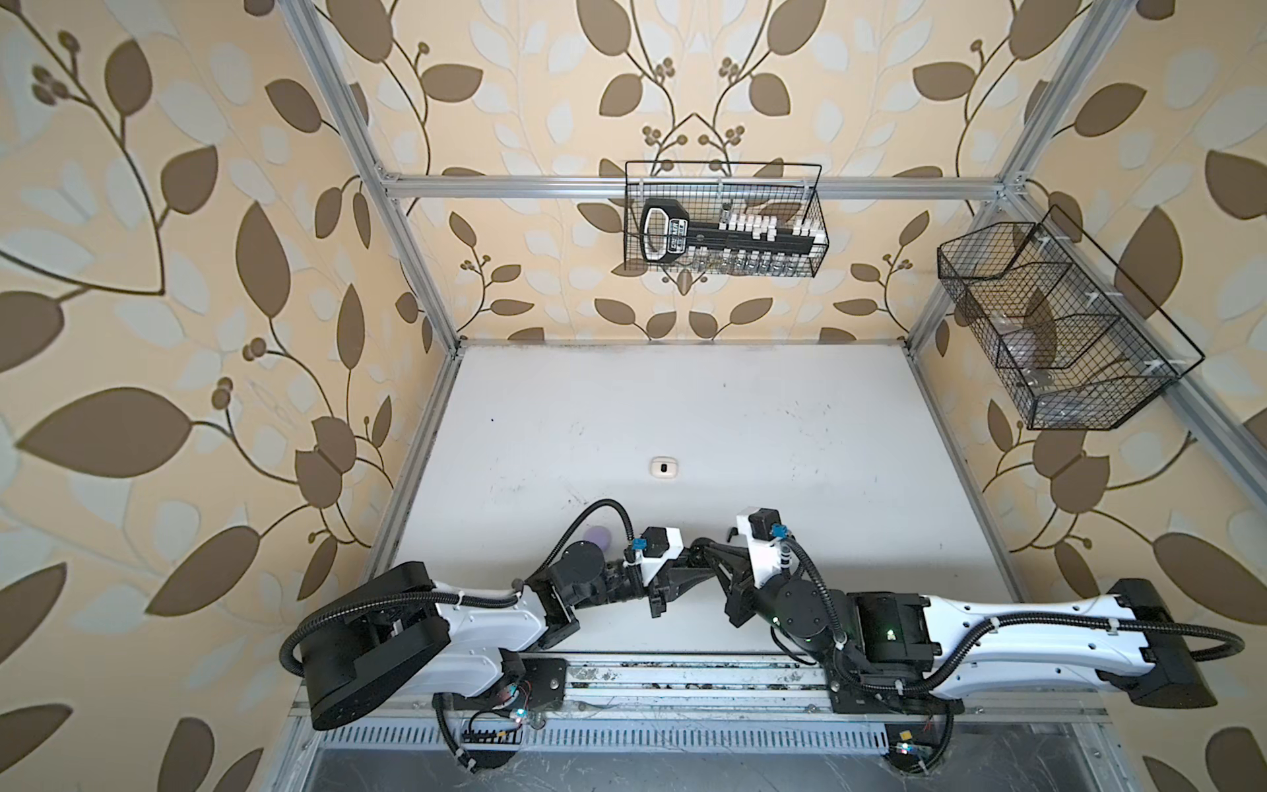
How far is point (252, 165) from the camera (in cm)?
67.1
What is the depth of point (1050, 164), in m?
0.851
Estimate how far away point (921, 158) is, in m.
0.902
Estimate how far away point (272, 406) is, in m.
0.698
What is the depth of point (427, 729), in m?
0.721
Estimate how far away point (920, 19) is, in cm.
74.2
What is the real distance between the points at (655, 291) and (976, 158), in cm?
67.0
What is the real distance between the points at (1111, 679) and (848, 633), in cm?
27.0
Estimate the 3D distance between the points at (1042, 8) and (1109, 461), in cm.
69.2
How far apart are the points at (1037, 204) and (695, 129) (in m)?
0.627
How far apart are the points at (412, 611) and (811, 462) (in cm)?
78.0
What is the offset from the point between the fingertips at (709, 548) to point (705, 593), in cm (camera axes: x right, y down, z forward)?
-0.3, 6.8, 1.1
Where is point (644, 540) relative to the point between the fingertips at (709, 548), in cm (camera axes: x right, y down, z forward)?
-9.0, -3.2, -6.9
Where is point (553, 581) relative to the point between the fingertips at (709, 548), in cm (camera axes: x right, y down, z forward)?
-20.3, 1.3, -8.5
